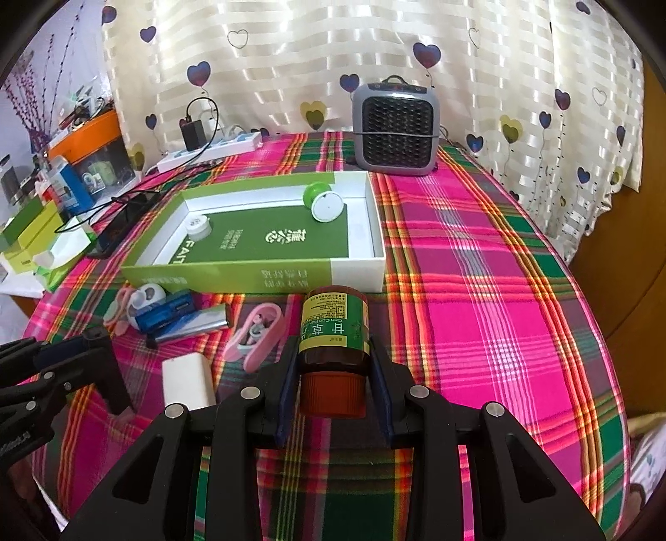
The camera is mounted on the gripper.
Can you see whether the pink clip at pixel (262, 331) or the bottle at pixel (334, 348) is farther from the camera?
the pink clip
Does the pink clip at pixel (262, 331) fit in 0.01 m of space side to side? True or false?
false
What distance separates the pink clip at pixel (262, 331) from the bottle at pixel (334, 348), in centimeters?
8.0 cm
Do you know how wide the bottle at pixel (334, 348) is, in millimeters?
29 mm
